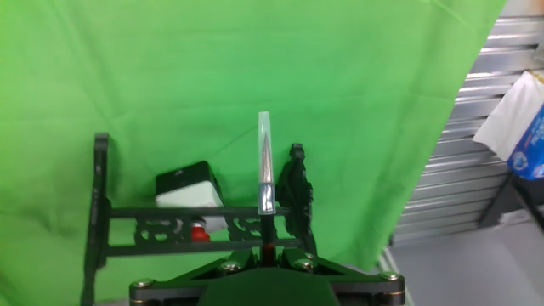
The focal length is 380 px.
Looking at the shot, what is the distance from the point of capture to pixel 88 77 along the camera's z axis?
14.92 inches

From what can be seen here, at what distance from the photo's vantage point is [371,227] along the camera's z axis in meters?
0.707

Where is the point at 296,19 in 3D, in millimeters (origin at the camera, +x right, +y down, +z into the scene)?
(22, -130, 387)

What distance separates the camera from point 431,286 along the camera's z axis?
2.818 feet

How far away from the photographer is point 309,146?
53.3 cm

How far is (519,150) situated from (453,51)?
0.690 ft

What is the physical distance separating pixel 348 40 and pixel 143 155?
27.7 cm

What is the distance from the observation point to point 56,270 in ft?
1.956

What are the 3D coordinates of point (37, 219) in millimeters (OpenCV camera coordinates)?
(-311, 92, 506)

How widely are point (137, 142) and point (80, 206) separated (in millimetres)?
138

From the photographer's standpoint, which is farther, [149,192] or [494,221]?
[494,221]

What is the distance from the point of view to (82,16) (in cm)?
33.5

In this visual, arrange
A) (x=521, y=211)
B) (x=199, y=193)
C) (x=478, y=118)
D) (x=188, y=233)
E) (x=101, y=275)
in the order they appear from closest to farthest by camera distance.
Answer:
(x=188, y=233)
(x=199, y=193)
(x=478, y=118)
(x=101, y=275)
(x=521, y=211)

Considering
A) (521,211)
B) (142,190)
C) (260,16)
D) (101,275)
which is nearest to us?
(260,16)

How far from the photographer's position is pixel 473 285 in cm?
91.0

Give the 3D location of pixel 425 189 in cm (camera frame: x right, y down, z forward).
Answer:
(27.1, 7.1, 69.1)

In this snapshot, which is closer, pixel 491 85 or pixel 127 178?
pixel 127 178

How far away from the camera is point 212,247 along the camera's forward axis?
0.430 meters

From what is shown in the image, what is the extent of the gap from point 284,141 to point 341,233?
0.993 feet

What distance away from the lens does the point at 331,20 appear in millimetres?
398

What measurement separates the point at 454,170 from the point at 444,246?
35.0 centimetres

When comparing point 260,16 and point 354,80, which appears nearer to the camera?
point 260,16

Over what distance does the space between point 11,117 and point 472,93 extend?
0.562 metres
